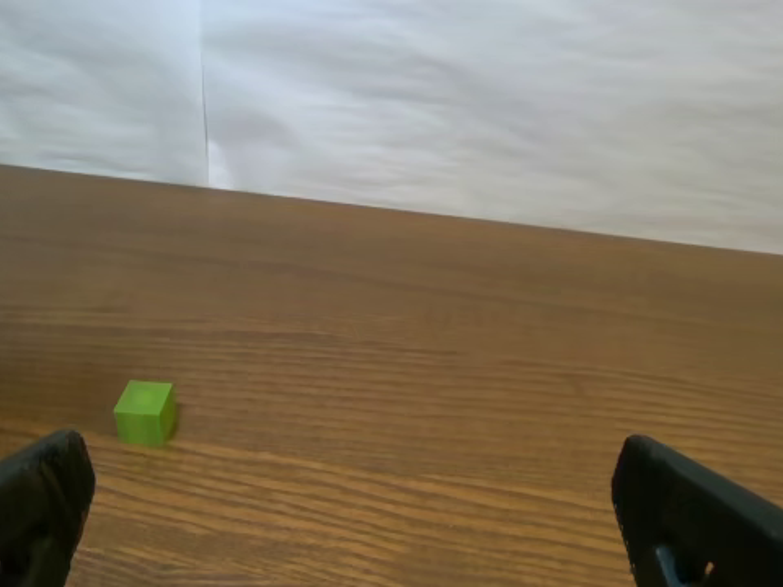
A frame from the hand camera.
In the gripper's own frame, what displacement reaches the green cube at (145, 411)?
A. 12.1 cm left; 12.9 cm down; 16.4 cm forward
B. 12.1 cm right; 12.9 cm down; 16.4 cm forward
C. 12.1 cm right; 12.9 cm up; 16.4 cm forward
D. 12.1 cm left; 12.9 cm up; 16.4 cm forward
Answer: A
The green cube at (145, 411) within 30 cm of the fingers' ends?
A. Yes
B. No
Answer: A
